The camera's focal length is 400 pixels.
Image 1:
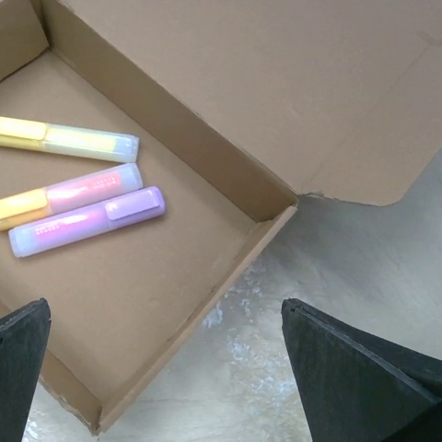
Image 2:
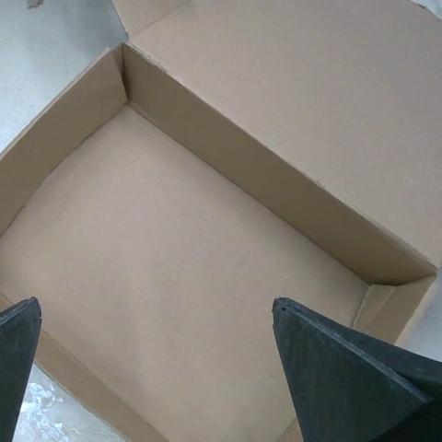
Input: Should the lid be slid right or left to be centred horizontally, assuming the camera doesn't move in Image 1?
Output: left
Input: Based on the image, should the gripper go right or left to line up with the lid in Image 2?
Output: right
